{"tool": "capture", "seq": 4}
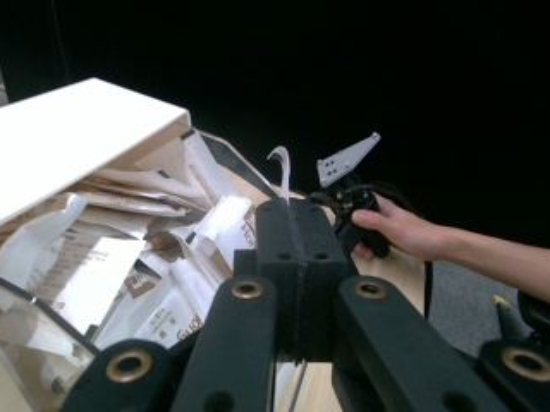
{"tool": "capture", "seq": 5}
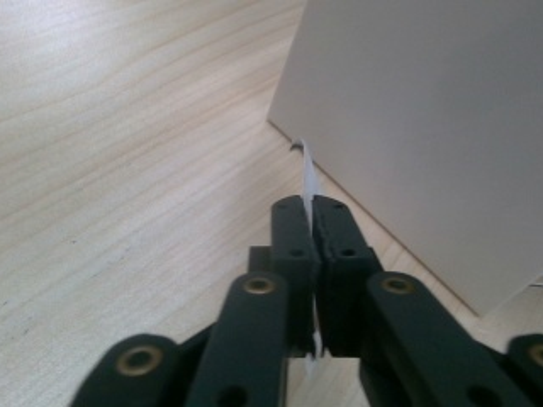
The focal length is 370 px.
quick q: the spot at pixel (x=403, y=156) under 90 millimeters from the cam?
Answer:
no
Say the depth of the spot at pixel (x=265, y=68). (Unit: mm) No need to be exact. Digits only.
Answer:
188
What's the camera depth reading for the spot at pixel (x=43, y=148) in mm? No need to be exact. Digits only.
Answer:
137
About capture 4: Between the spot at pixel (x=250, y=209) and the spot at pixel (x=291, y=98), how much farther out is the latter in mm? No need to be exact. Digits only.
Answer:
468
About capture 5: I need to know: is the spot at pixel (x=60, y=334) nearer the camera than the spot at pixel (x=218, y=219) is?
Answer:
yes
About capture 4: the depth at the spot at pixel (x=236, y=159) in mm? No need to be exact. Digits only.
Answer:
207
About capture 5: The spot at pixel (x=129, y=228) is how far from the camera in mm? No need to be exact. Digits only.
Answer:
131
